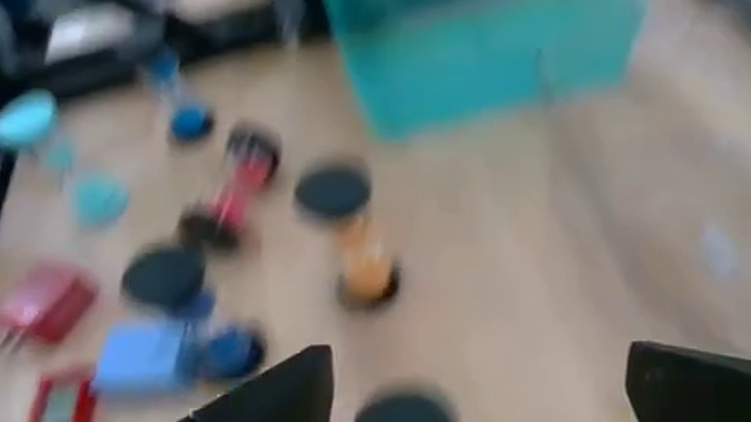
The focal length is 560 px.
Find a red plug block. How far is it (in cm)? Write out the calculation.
Position in the image: (42, 310)
Opposite edges: (8, 345), (79, 268)
Size in pixels = sqrt((79 - 8)^2 + (345 - 268)^2) = 105 px
Physical size: about 7.6 cm
Distance = focal length * physical size / size in pixels = 560 * 7.6 / 105 = 40.5 cm
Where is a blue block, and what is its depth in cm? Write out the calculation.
Position in the image: (148, 352)
Opposite edges: (100, 357), (195, 357)
Size in pixels = 195 - 100 = 95 px
Physical size: about 6.1 cm
Distance = focal length * physical size / size in pixels = 560 * 6.1 / 95 = 36.0 cm
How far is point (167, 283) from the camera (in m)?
0.302
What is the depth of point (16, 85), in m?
0.585
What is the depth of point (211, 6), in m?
0.678
